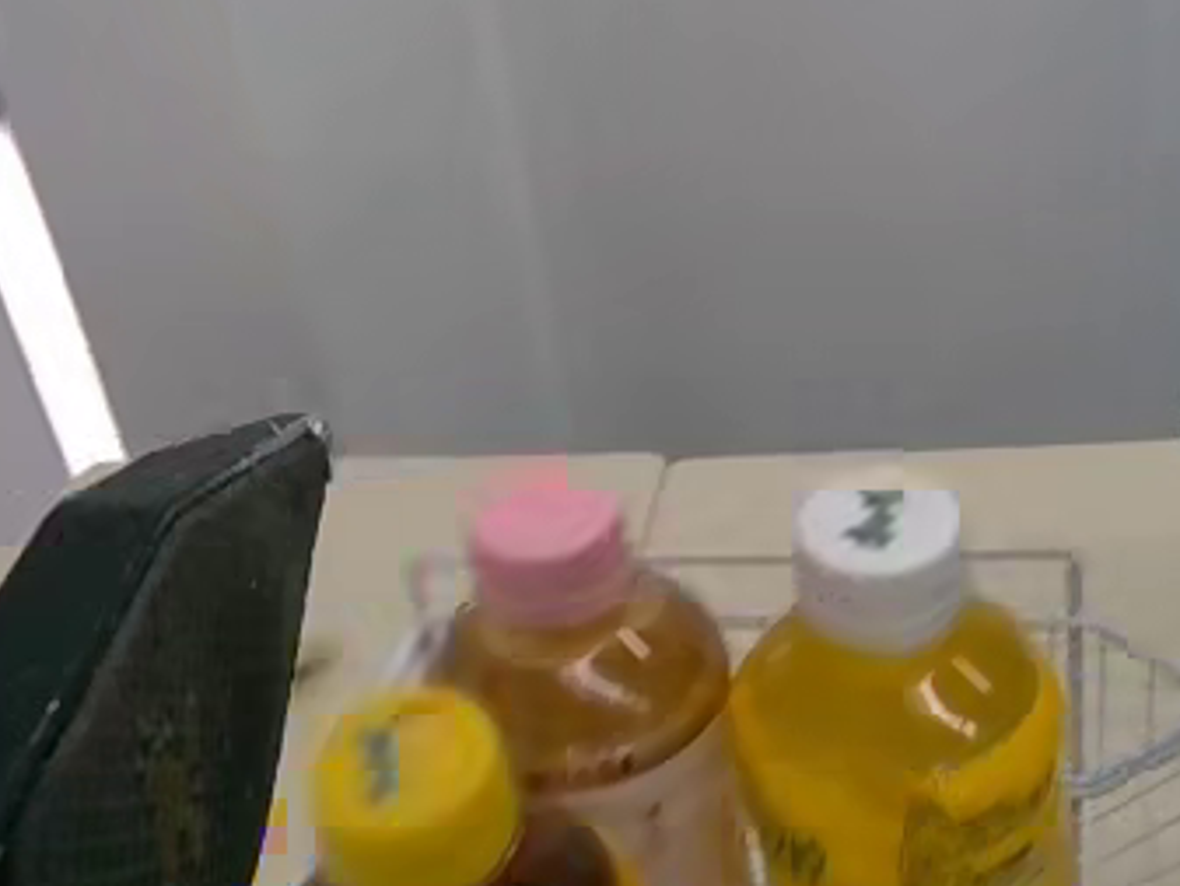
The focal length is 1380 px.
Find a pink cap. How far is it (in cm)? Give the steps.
Position in the image: (551, 551)
Edges: (476, 569), (626, 537)
Apparent span = sqrt((626 - 476)^2 + (569 - 537)^2) = 153 px
Physical span ≈ 2.9 cm
Depth = focal length * physical span / apparent span = 1380 * 2.9 / 153 = 26.2 cm
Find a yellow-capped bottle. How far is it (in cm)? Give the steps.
Position in the image: (901, 705)
Edges: (765, 844), (1066, 796)
Apparent span = sqrt((1066 - 765)^2 + (844 - 796)^2) = 305 px
Physical span ≈ 5.5 cm
Depth = focal length * physical span / apparent span = 1380 * 5.5 / 305 = 24.9 cm
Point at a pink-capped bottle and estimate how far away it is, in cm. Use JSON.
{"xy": [597, 663], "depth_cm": 26.4}
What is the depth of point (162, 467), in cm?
8.5
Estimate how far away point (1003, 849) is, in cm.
24.0
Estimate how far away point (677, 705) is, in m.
0.263
